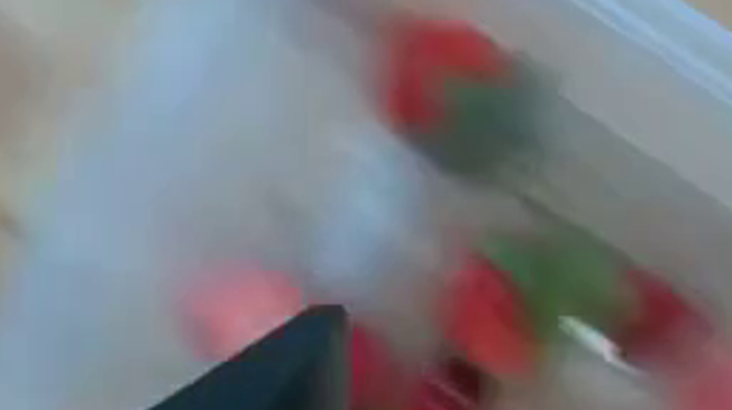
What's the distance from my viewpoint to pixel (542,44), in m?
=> 0.230 metres
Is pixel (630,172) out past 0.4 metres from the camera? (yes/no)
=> No
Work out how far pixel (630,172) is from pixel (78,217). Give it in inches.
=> 6.0 inches
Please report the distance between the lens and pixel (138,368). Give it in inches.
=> 10.5 inches
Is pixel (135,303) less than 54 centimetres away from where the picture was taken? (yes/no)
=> Yes
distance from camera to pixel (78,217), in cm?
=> 27.2 centimetres
